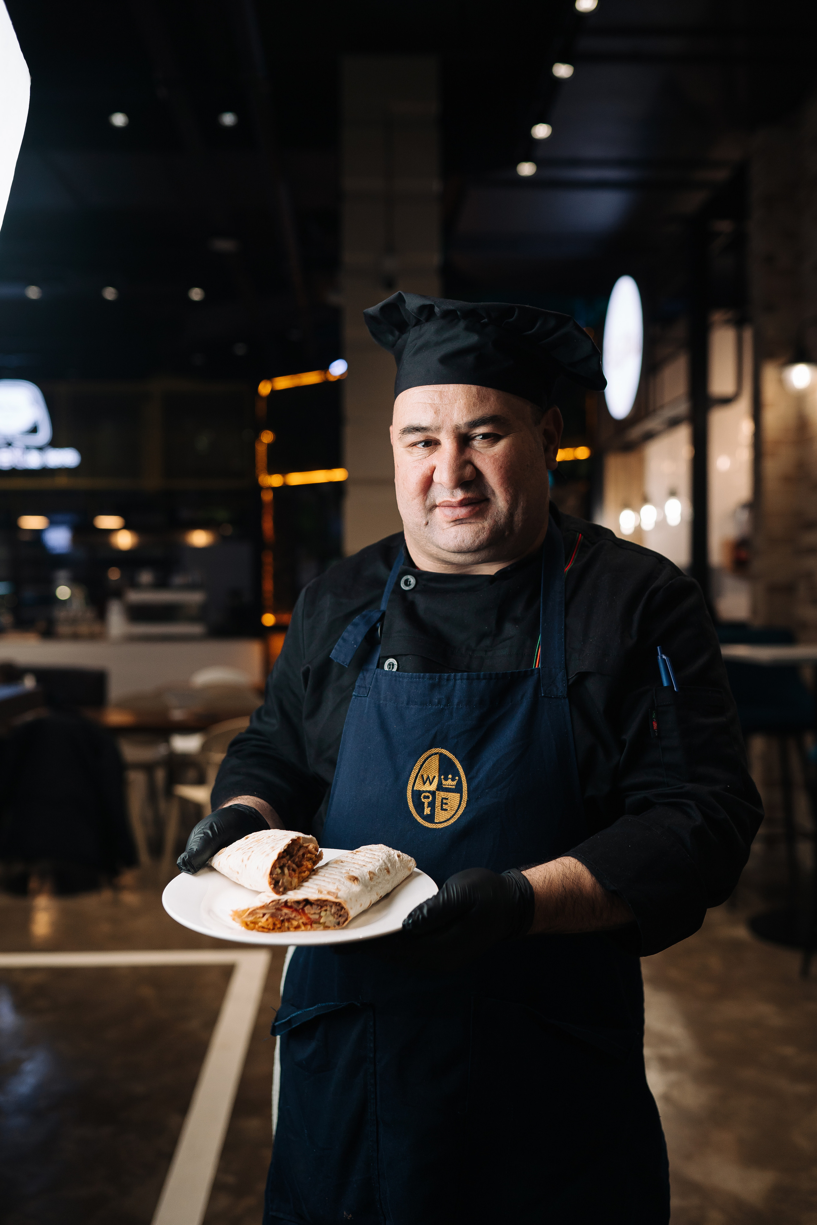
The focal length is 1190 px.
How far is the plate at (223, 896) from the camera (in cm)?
109.2
